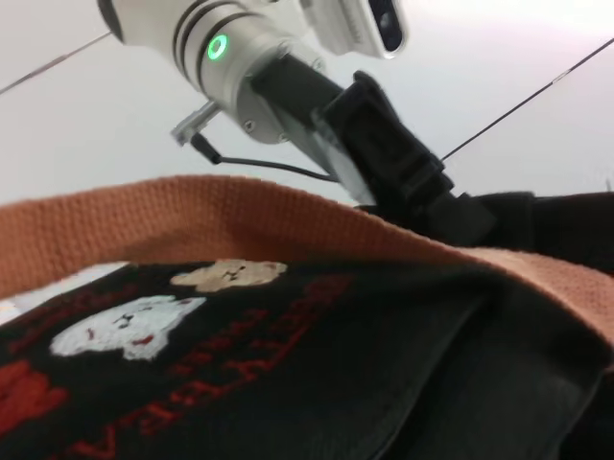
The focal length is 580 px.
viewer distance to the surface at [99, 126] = 27 inches.
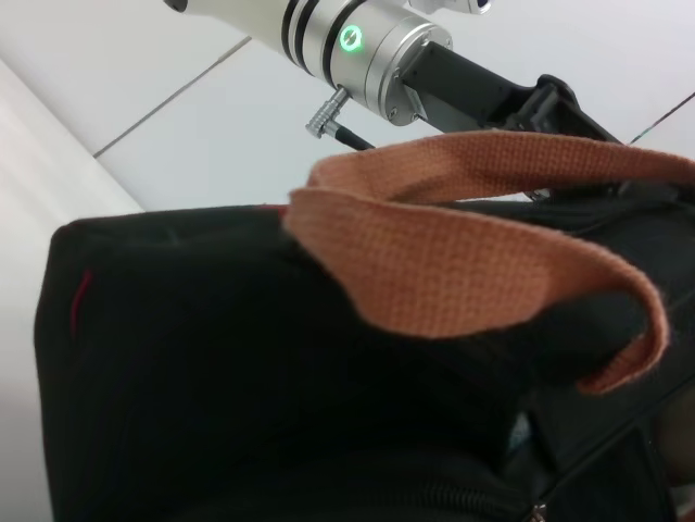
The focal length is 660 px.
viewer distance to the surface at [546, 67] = 31 inches.
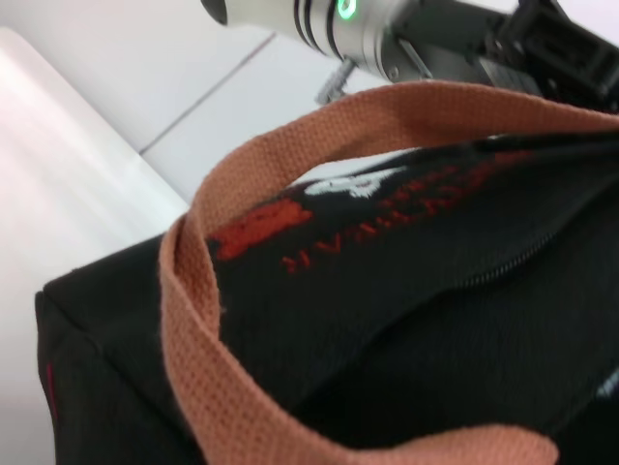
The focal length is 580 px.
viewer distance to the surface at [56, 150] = 21 inches.
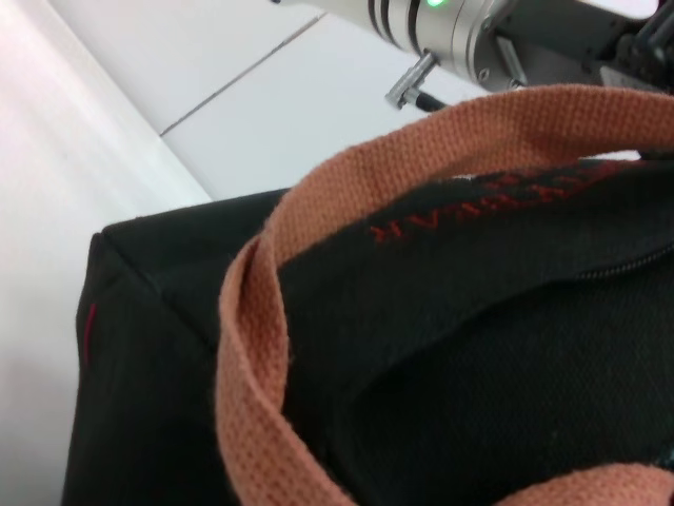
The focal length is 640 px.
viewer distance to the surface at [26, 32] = 21 inches.
